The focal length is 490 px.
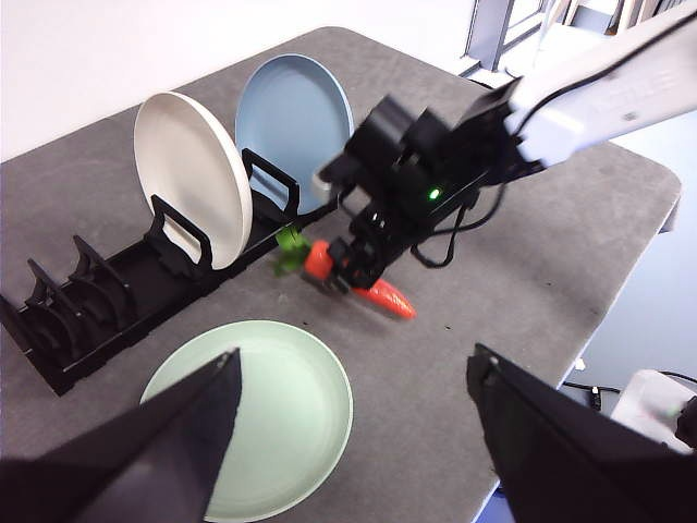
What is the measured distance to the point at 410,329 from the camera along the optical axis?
0.573 m

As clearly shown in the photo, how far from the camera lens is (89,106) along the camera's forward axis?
811 millimetres

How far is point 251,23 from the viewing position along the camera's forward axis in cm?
97.0

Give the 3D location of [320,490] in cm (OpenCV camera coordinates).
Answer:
(-3.3, 20.7, 44.9)

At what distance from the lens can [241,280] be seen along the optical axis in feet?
2.001

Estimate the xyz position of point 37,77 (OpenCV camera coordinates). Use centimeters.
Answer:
(-46.6, -27.0, 72.4)

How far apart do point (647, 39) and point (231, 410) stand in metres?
0.339

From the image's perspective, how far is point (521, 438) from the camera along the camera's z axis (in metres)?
0.102

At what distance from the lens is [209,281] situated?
23.01 inches

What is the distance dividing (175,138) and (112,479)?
21.71 inches

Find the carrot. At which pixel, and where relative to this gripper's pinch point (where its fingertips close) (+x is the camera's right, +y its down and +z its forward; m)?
[388,298], offset (0.036, 0.014, 0.430)

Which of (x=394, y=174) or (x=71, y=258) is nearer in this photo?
(x=394, y=174)

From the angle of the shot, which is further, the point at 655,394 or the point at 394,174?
the point at 655,394

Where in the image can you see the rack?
[121,288]

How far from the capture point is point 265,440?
0.475 metres

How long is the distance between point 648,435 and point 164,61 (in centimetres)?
90.2

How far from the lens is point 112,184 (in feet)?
2.359

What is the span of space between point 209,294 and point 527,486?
0.536 m

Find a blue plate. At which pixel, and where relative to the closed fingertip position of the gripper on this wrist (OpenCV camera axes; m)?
[295, 121], offset (-0.081, -0.214, 0.524)

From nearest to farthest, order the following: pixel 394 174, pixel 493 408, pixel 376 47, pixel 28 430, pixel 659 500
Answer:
pixel 659 500, pixel 493 408, pixel 394 174, pixel 28 430, pixel 376 47
